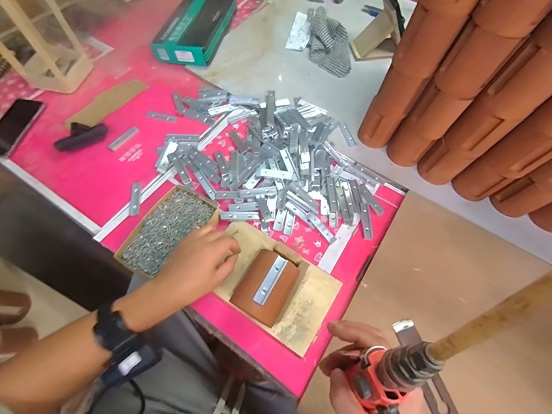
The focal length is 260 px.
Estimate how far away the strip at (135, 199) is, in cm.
54.8
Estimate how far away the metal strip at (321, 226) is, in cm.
54.2
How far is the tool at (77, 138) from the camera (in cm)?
59.2
